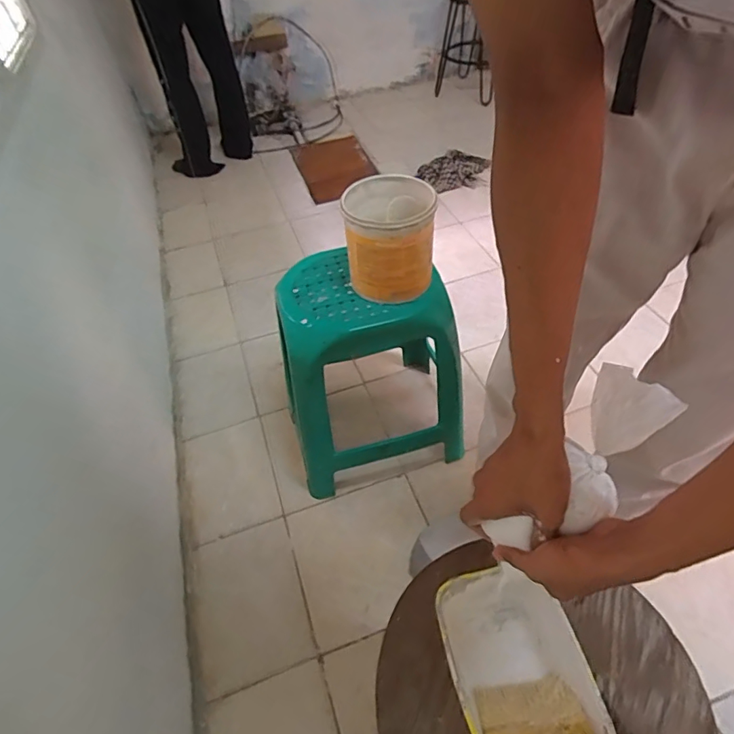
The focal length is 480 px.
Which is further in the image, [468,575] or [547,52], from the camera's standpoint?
[468,575]

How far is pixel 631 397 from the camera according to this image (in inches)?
16.38

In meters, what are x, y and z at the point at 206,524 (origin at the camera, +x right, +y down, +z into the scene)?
(-0.384, 0.378, 1.147)

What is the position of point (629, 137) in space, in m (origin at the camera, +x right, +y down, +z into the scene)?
(0.246, -0.216, 0.449)

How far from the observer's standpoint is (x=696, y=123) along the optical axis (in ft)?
1.356

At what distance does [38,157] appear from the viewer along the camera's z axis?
1.007 metres

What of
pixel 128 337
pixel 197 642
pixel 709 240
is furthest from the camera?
pixel 128 337

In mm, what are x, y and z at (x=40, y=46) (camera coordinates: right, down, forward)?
(-839, -823, 1229)

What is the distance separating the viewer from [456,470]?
114.5 cm

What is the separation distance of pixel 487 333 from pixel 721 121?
1129 mm

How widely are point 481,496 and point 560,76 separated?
0.344m

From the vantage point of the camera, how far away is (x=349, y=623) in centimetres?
96.7

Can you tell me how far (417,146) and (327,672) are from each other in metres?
2.297

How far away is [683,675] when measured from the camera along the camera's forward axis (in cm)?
48.3

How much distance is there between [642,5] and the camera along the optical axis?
0.397 metres

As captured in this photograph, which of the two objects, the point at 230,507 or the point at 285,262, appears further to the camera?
the point at 285,262

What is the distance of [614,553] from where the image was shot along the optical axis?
0.364 metres

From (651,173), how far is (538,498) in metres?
0.331

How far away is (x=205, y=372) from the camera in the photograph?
147.8cm

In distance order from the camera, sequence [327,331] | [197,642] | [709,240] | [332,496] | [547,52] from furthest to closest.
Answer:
[332,496] > [197,642] > [327,331] > [709,240] > [547,52]

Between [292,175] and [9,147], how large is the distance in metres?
1.565

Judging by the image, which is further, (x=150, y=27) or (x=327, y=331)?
(x=150, y=27)

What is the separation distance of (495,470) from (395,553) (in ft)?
2.264
